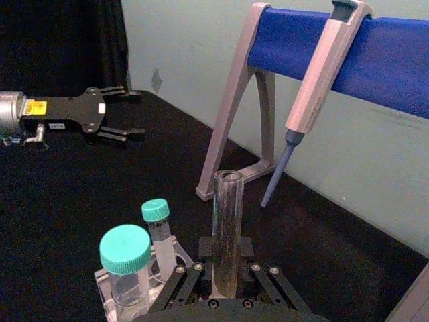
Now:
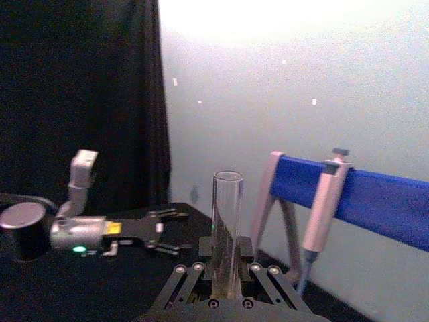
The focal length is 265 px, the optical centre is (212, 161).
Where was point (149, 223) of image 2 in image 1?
[88, 103]
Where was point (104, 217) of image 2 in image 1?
[20, 93]
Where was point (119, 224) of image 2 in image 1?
[45, 103]
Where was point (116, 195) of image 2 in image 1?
[64, 80]
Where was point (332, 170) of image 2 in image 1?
[344, 14]
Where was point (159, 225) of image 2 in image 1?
[103, 106]
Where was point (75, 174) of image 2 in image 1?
out of view
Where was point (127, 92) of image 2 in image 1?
out of view
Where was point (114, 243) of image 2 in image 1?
[41, 127]
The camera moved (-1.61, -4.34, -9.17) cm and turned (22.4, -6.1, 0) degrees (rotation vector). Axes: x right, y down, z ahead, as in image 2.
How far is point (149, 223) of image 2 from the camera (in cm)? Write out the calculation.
Match in image 1: (88, 103)
Lens distortion: small
Corrected for the turn = (88, 103) rotated by (-22.4, 6.1, 0) degrees = (122, 208)
Shift in x = 122 - 149 = -27 px
Pixels from centre = 122 - 212 = -90 px
Depth = (focal length × move right - pixels from centre × move ahead) / shift = (265 × (-1.61) - (-90) × (-9.17)) / (-27) = (-426.65 - 825.3) / (-27) = -1251.95 / (-27) = 46.4 cm
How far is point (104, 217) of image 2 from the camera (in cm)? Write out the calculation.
Match in image 1: (20, 93)
Lens distortion: small
Corrected for the turn = (20, 93) rotated by (-22.4, 6.1, 0) degrees = (64, 199)
Shift in x = 64 - 104 = -40 px
Pixels from centre = 64 - 212 = -148 px
Depth = (focal length × move right - pixels from centre × move ahead) / shift = (265 × (-1.61) - (-148) × (-9.17)) / (-40) = (-426.65 - 1357.16) / (-40) = -1783.81 / (-40) = 44.6 cm
